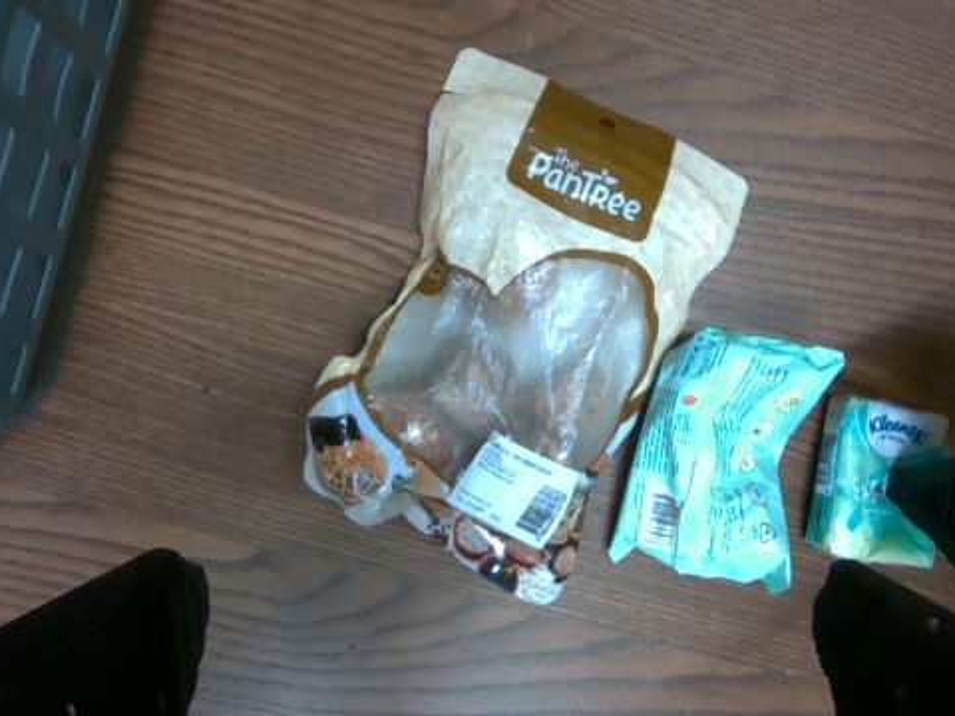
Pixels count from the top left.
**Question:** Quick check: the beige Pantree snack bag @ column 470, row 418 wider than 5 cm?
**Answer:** yes

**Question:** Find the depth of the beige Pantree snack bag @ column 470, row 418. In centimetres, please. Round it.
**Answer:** Close to 28 cm.

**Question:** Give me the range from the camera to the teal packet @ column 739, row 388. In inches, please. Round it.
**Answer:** About 11 in.

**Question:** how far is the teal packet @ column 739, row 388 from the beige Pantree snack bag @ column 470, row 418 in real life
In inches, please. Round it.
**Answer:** My estimate is 5 in.

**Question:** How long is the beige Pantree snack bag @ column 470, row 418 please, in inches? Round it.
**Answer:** close to 8 in

